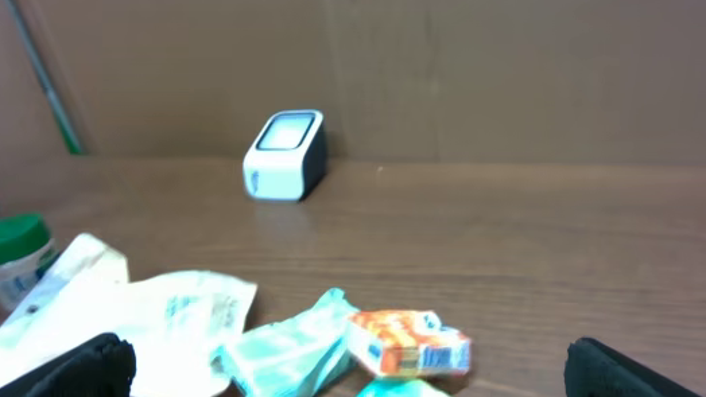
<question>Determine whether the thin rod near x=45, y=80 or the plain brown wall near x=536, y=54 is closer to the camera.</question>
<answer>The plain brown wall</answer>
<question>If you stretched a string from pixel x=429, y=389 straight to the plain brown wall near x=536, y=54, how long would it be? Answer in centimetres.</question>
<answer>43.2 centimetres</answer>
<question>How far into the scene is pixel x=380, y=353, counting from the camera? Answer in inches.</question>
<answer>10.5 inches</answer>
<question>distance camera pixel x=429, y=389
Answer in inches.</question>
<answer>10.4 inches</answer>
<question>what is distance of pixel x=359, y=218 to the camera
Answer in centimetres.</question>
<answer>52.2 centimetres</answer>
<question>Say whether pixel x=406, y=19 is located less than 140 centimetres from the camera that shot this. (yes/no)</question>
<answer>Yes</answer>
